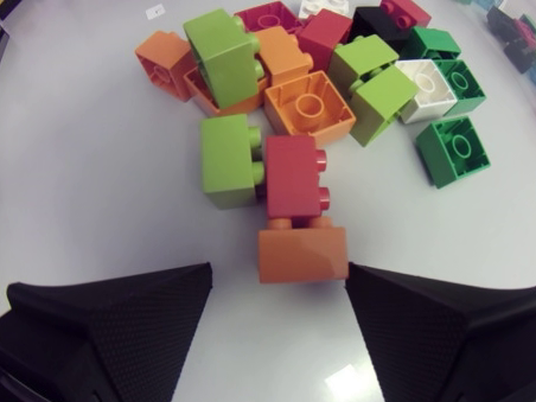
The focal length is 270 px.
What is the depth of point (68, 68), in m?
0.147
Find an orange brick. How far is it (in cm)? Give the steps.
Pixel: (304, 251)
Opposite edges: (259, 251), (347, 249)
Size in pixels = √((347 - 259)² + (251 - 249)²) = 88 px
Actual size ≈ 3.1 cm
Depth = focal length · actual size / size in pixels = 270 · 3.1 / 88 = 9.5 cm
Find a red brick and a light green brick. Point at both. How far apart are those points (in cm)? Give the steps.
Red brick: pixel (293, 177), depth ≈ 9.9 cm
Light green brick: pixel (228, 160), depth ≈ 9.9 cm
Offset in the image plane ≈ 2.5 cm
Depth offset = 9.9 - 9.9 = 0.0 cm
Total distance = √(offset in the image plane² + depth offset²) = √(2.5² + 0.0²) = 2.5 cm
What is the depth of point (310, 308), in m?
0.117
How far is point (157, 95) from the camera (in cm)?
14.1
